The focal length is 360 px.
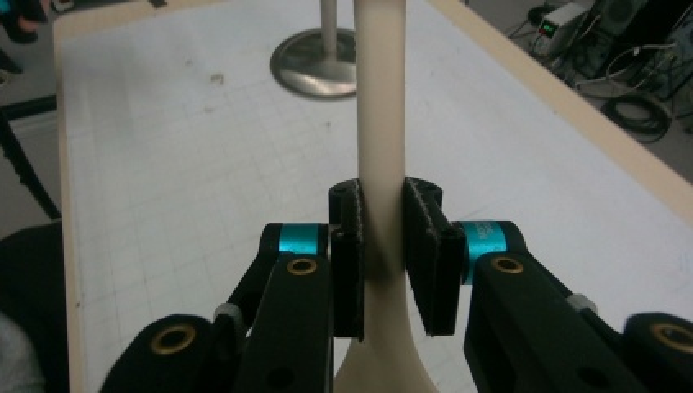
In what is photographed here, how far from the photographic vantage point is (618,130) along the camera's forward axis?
41.0 centimetres

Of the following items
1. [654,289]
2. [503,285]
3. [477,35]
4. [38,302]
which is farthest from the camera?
[477,35]

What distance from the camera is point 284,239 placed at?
0.269 ft

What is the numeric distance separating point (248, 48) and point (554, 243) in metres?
0.421

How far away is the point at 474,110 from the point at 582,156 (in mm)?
121

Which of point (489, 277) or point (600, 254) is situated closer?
point (489, 277)

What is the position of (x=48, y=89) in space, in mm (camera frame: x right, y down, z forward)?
(-1148, -414, 1357)

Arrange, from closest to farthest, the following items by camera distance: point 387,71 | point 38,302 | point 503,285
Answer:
point 503,285
point 387,71
point 38,302

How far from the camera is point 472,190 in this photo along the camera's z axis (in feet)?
1.128

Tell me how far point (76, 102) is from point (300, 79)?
0.843ft

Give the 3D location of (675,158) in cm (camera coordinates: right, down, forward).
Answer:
(119.1, -13.9, 128.2)

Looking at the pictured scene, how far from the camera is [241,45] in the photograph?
47.0cm

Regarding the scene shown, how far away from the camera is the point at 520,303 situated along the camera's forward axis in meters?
0.057

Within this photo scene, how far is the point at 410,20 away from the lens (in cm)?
51.4

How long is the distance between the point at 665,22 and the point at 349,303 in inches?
74.81

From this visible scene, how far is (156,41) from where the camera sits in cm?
47.2

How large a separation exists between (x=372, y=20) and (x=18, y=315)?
0.433 metres

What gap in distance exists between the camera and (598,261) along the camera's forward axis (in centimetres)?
30.5

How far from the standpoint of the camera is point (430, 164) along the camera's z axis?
361 millimetres

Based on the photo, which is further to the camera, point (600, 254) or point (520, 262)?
point (600, 254)

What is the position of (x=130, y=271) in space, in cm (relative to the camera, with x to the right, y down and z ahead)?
(-17.8, 6.1, 29.0)

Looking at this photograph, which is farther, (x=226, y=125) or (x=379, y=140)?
(x=226, y=125)

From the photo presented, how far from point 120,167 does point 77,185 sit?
1.57 inches
